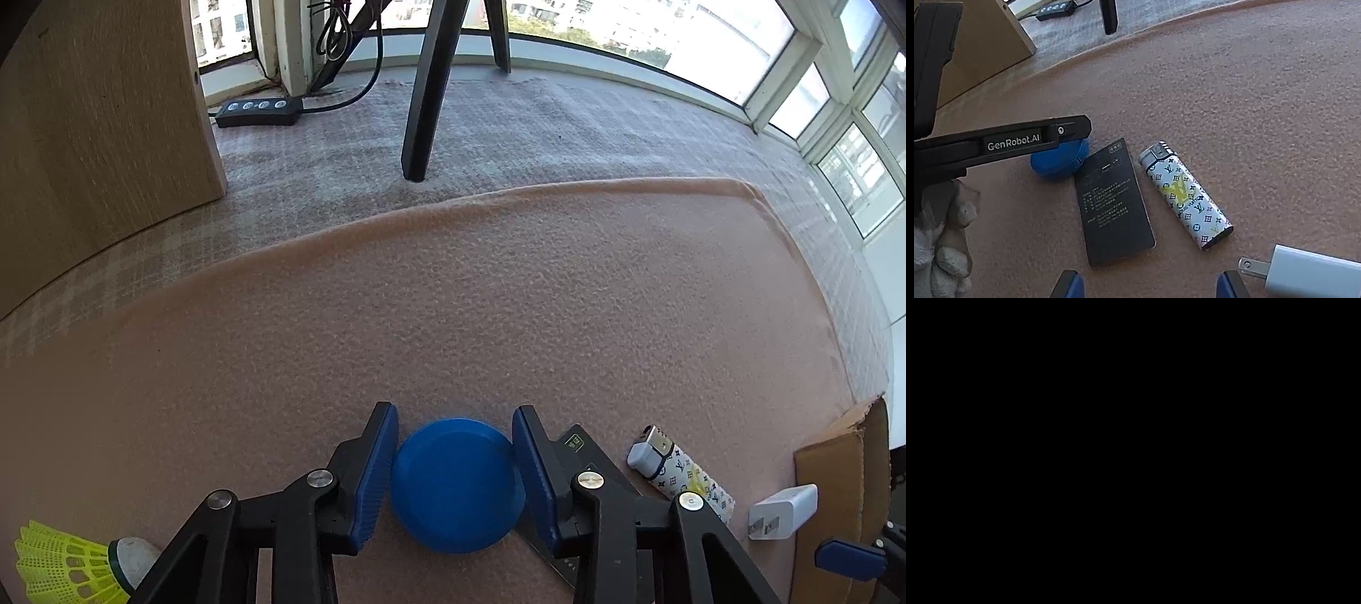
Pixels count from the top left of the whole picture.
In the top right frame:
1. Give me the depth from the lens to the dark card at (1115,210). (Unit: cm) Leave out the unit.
23.1
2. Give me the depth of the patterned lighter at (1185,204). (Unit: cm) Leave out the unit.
20.2
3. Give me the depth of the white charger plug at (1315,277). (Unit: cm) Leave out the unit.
13.4
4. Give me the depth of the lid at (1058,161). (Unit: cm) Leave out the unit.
25.4
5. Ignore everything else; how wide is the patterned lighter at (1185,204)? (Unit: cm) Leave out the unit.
2.3
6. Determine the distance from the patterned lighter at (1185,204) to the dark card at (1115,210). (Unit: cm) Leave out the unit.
5.4
